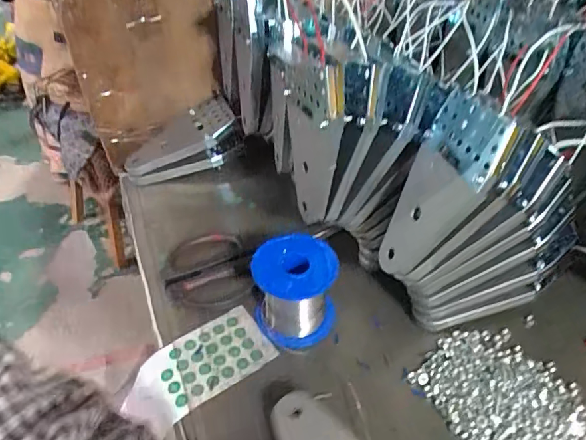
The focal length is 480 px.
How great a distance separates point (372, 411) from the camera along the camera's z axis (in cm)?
34.2

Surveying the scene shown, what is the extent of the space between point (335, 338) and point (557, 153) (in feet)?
0.689

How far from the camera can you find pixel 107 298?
1529 millimetres

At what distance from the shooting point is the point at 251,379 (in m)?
0.360

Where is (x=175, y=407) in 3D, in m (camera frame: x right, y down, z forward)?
(-0.086, 0.137, 0.347)

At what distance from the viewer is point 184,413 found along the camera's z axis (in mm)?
346

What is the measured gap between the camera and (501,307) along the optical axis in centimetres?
38.7

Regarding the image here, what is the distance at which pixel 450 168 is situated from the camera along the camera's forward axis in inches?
12.39

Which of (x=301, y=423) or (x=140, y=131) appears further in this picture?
(x=140, y=131)

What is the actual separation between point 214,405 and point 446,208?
215 millimetres

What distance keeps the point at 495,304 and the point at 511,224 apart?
87 millimetres

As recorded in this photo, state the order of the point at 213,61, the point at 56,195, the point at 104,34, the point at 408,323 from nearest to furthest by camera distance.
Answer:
1. the point at 408,323
2. the point at 104,34
3. the point at 213,61
4. the point at 56,195

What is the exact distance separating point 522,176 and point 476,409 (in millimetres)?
162

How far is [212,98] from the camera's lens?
1.844 ft

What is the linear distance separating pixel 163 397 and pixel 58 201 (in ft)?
5.883

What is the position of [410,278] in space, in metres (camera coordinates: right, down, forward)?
(0.086, 0.043, 0.349)

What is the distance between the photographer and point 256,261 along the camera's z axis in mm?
366

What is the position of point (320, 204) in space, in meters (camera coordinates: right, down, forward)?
(0.021, -0.012, 0.371)

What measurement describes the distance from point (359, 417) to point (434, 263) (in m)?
0.122

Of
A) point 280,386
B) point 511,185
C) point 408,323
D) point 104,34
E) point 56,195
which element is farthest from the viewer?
point 56,195

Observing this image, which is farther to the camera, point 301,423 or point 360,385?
point 360,385

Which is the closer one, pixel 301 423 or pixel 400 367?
pixel 301 423

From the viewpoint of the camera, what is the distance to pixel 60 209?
1.873m
